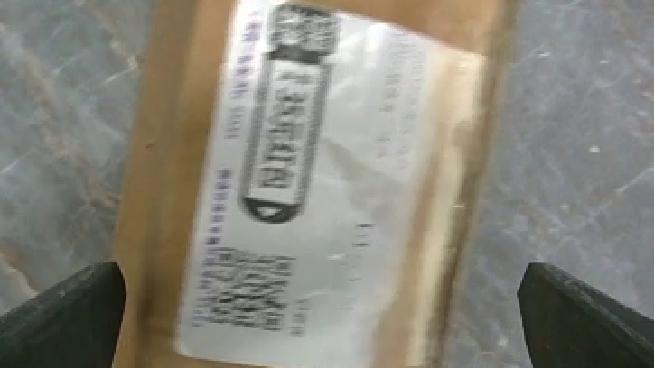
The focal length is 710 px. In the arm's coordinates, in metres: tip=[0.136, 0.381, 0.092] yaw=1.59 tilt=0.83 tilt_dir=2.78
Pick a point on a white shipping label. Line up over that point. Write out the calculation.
White shipping label: pixel (315, 161)
Spot straight below the gripper: (315, 275)
Offset right in the image ≈ 0.000 m
Offset up in the image ≈ 0.024 m
Image right, in the arm's axes = (cos(yaw), sin(yaw)) = (cos(1.59), sin(1.59)) = (-0.019, 1.000)
Image up, in the arm's axes = (-sin(yaw), cos(yaw)) = (-1.000, -0.019)
Move = offset right · image right + offset up · image up = 0.000 · (-0.019, 1.000) + 0.024 · (-1.000, -0.019) = (-0.024, 0.000) m
Target = tip + move = (0.136, 0.381) + (-0.024, 0.000) = (0.112, 0.381) m
Distance to move = √((-0.024)² + 0.000²) = 0.024 m
Lined up before moving (within 0.02 m)? 0.024 ≥ 0.02, so no
